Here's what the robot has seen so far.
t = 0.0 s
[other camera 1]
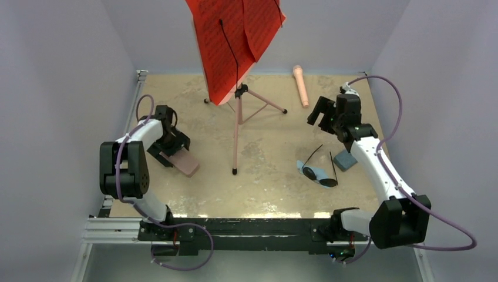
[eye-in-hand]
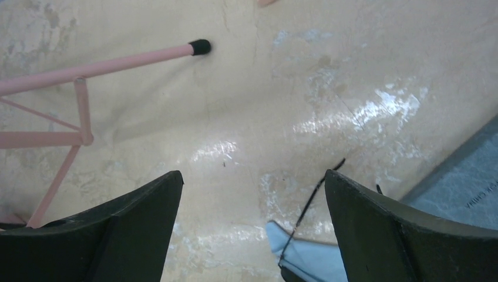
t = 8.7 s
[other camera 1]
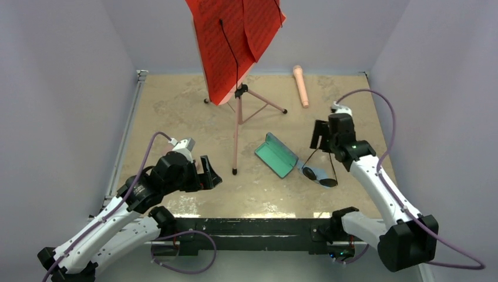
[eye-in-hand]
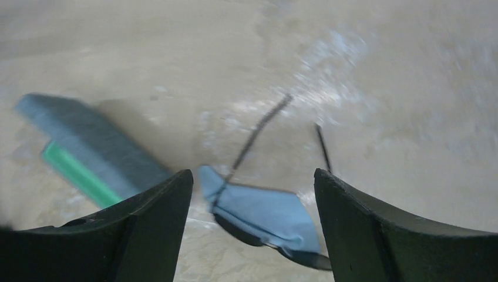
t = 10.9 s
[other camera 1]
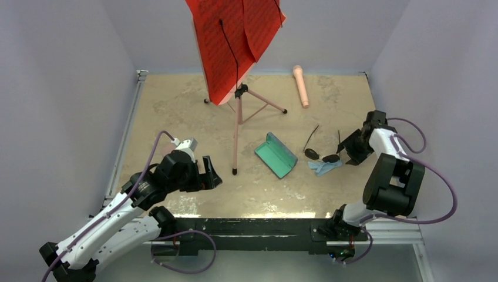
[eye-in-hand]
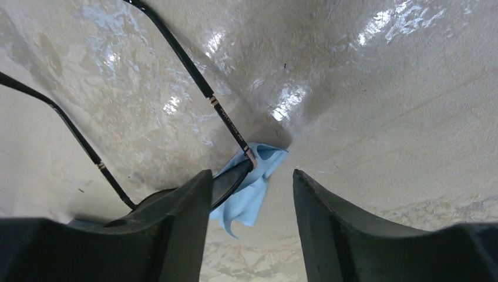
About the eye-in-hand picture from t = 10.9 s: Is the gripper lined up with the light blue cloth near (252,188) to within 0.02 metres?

nope

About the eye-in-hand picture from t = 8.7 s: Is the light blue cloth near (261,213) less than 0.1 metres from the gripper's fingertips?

nope

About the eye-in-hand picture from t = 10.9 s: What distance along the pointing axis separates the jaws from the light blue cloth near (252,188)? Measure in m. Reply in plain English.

Around 0.029 metres to go.

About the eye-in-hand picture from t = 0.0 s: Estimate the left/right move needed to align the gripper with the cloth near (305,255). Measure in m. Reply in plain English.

I'd say 0.064 metres right.

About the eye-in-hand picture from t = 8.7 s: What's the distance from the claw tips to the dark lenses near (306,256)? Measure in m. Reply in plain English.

0.171 metres, roughly.

